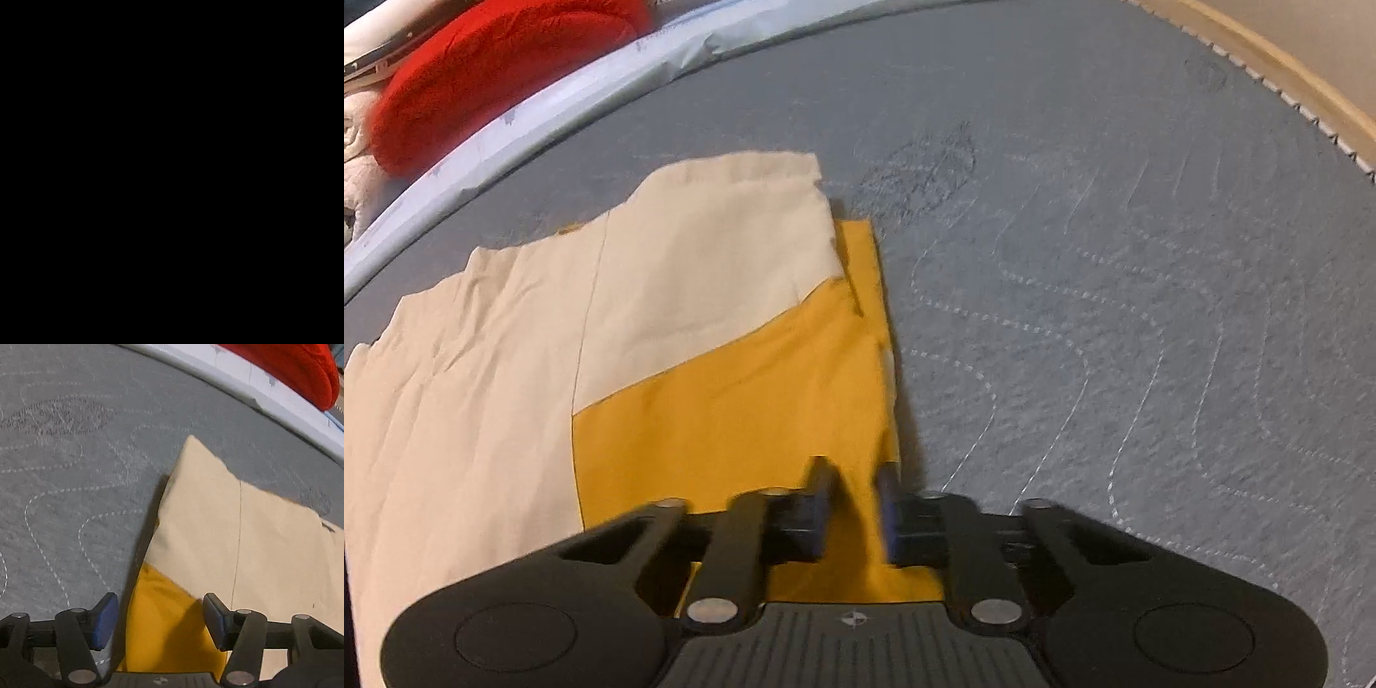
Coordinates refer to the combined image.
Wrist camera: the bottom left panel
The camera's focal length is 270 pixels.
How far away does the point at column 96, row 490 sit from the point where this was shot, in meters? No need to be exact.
Looks like 0.25 meters.

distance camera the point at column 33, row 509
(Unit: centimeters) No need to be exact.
Close to 21 centimeters.

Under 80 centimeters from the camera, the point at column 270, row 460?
yes

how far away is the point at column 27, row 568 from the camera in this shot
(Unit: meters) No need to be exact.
0.18 meters or so.

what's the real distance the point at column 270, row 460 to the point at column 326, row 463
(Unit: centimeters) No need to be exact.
It comes to 26 centimeters.

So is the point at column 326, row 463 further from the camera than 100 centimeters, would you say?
no

